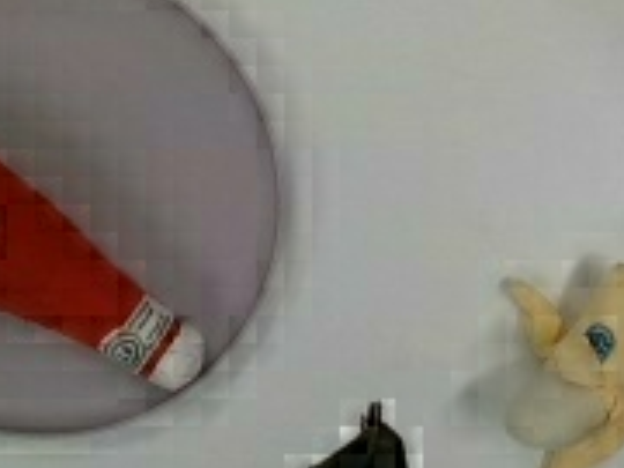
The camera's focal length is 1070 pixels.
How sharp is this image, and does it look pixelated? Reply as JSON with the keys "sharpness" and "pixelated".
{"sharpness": "low", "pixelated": true}
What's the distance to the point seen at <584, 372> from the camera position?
21.8 inches.
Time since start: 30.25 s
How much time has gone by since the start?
30.25 s
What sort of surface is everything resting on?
A plain, pale grey surface
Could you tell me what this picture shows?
A red tube-shaped item with a white end lies on a round greyish-purple dish, with a pale yellow soft toy off to the right and a dark gripper tip at the bottom edge.
